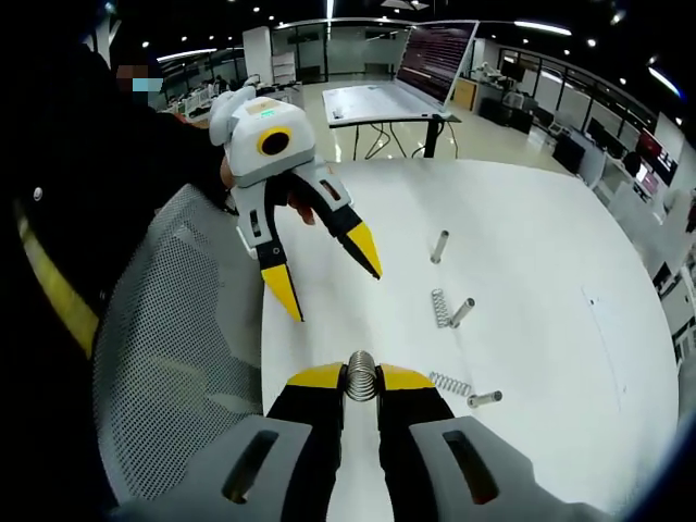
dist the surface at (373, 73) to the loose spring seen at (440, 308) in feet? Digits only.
20.0

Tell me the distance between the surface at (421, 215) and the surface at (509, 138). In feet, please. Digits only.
13.4

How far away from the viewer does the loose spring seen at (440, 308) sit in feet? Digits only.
0.9

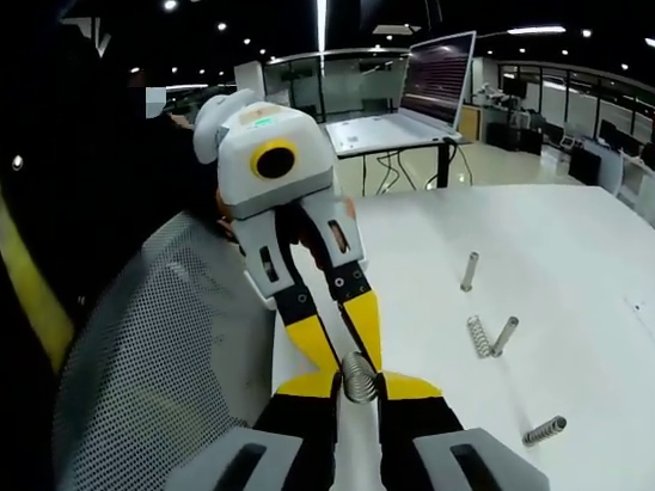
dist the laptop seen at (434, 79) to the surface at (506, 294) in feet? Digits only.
1.7

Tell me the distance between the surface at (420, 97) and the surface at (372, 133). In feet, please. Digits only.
0.6

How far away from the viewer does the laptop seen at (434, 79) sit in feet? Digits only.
1.5

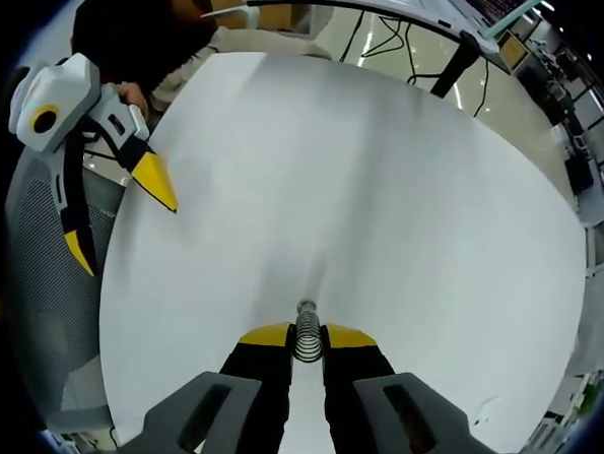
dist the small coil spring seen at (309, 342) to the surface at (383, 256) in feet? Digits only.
0.4

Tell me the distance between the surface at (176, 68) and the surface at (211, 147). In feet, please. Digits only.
1.6

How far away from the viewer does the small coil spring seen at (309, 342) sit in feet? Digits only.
0.3

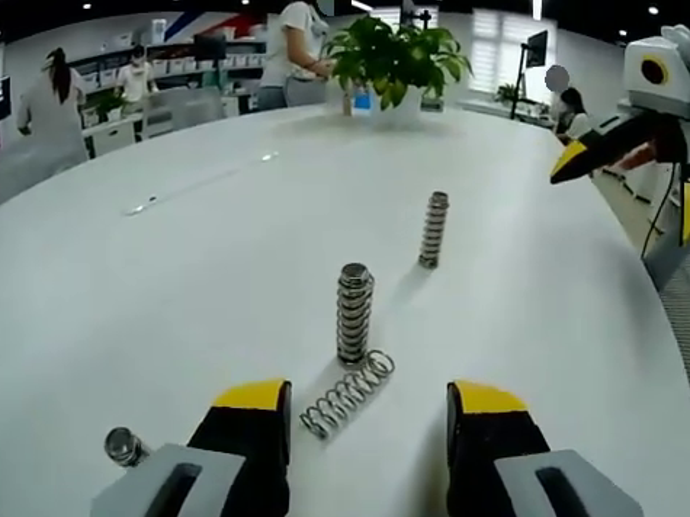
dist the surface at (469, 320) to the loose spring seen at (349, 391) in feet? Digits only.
0.3

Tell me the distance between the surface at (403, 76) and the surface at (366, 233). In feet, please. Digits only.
1.9

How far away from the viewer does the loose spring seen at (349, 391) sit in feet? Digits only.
0.5

